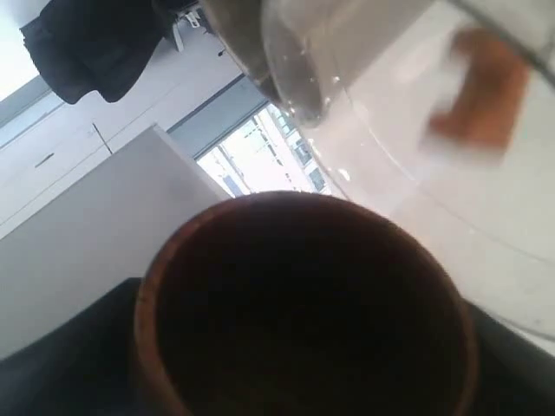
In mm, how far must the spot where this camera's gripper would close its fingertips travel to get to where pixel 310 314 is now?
12

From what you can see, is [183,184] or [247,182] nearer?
[183,184]

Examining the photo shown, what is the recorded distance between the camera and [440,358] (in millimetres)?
101

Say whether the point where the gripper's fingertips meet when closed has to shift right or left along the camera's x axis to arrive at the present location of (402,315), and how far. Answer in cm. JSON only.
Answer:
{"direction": "right", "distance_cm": 3.1}

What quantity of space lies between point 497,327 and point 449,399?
0.021 meters

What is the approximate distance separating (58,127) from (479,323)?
2.747 metres

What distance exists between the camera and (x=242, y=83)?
7.078 ft

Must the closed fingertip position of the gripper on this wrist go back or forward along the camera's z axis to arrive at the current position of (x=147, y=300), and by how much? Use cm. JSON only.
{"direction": "back", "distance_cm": 3.4}

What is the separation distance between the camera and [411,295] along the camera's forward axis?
10.9 centimetres

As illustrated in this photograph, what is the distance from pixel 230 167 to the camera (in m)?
2.426

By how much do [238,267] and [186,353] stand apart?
0.026m

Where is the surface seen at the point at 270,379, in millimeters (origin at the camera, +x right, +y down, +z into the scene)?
(-2, 55, 125)

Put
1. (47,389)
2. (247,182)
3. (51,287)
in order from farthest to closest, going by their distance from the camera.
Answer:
1. (247,182)
2. (51,287)
3. (47,389)

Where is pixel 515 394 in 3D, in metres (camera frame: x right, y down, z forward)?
(0.040, 0.034, 0.072)

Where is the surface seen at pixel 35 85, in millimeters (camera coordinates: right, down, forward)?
(-1417, -608, 2531)

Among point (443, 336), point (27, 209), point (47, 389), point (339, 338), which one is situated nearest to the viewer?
point (47, 389)

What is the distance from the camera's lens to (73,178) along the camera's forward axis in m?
2.113

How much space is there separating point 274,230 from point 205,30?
275.4 cm

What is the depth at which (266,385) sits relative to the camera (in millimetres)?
124

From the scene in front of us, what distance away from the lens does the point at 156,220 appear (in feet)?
4.842

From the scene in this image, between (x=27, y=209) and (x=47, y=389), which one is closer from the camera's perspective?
(x=47, y=389)

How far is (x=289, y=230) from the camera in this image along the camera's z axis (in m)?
0.113

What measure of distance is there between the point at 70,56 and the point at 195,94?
77.6cm

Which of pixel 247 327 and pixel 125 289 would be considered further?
pixel 247 327

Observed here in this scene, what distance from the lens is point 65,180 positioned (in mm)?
2127

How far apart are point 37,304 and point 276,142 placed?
4.843 ft

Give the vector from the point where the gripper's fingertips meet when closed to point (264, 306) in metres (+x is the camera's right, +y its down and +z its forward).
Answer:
(-0.005, 0.003, 0.006)
